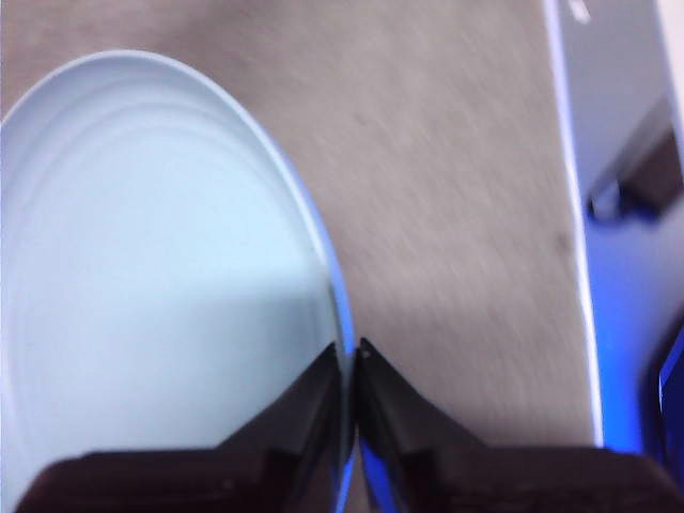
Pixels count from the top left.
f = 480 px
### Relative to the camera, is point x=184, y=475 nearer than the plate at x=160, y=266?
Yes

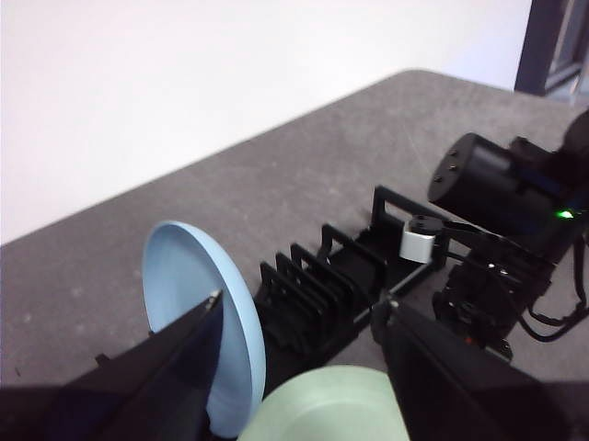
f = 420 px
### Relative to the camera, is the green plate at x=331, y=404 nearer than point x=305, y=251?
Yes

